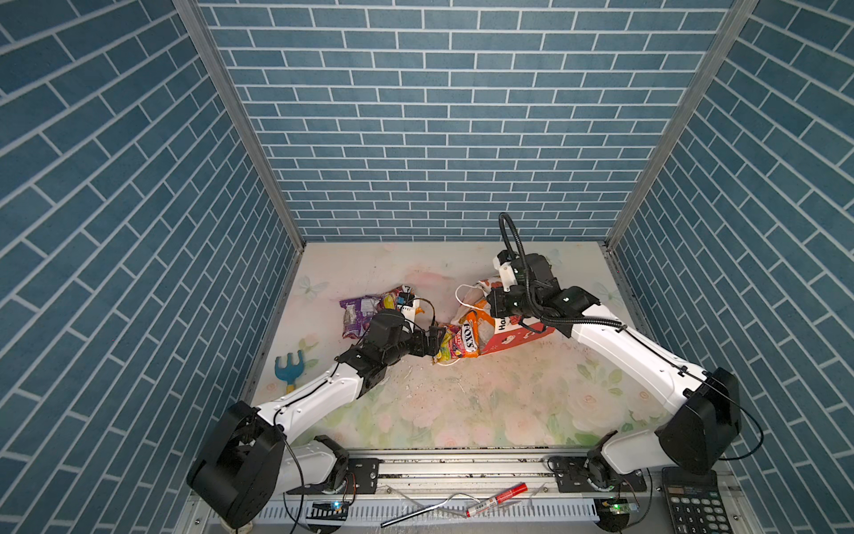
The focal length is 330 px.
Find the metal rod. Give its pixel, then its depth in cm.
(433, 507), 70.4 cm
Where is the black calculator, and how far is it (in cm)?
(686, 517), 68.6 cm
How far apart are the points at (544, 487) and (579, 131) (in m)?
0.94
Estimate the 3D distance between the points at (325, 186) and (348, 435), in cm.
76.8
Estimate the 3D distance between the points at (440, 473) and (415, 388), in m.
0.21
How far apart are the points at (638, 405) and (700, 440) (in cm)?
51.3
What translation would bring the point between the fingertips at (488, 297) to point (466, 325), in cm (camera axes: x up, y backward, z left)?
-8.8, -11.8, 4.7
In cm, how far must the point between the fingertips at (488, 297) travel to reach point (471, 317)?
16.1
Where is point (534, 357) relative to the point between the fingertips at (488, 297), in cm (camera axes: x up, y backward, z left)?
-18.2, -12.7, -15.3
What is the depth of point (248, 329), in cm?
96.5
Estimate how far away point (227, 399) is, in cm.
87.0
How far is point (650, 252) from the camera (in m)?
1.05
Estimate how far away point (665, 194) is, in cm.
99.0
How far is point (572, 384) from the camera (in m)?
0.90
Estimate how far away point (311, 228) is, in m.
1.25
